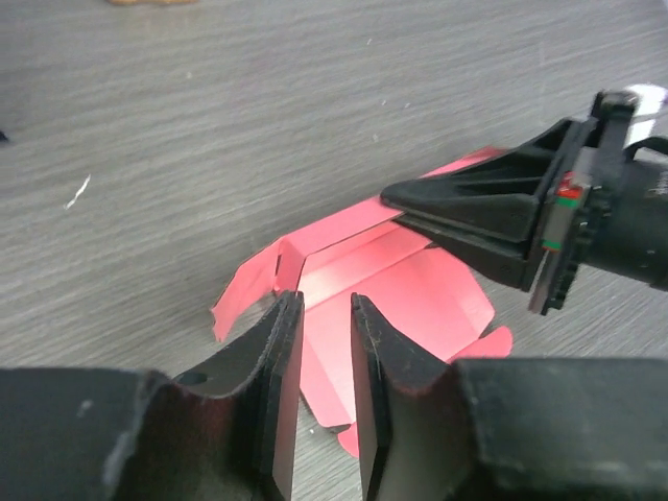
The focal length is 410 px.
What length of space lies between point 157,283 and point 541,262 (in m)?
0.22

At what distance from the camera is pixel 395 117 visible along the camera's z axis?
34.0cm

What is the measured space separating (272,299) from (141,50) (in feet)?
0.65

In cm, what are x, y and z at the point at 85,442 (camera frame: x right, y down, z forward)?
(-1.9, 1.4, 3.0)

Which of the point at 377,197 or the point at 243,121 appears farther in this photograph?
the point at 243,121

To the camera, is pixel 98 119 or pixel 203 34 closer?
pixel 98 119

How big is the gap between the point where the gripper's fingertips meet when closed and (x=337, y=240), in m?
0.06

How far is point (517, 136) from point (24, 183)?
1.269ft

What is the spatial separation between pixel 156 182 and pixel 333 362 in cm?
17.0

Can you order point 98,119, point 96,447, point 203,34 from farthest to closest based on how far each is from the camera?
point 203,34
point 98,119
point 96,447

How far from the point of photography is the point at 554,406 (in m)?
0.03

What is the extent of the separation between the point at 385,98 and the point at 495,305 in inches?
7.58

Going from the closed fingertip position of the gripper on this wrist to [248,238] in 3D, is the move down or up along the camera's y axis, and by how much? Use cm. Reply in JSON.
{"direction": "up", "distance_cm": 2.8}

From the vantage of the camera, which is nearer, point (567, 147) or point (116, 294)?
point (567, 147)

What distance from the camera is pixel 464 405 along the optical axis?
3.3 cm

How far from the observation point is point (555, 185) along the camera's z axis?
0.17 m

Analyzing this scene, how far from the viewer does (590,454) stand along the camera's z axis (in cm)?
3.0

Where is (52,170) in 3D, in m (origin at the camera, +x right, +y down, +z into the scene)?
(-0.177, -0.051, 0.254)

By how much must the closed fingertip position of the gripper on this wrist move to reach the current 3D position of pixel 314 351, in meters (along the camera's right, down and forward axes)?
(-0.010, 0.048, 0.128)

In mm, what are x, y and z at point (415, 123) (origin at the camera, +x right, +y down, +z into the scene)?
(68, -109, 345)

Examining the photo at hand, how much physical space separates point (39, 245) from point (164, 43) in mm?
164

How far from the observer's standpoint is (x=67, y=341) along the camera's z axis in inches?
9.37

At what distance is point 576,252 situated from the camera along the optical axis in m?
0.18

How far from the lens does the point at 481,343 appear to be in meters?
0.31

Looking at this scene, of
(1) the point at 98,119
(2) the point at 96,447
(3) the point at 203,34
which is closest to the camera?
(2) the point at 96,447

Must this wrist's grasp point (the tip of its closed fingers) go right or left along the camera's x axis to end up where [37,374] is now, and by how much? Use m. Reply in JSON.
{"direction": "left", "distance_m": 0.021}

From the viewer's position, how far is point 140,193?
26.7 centimetres
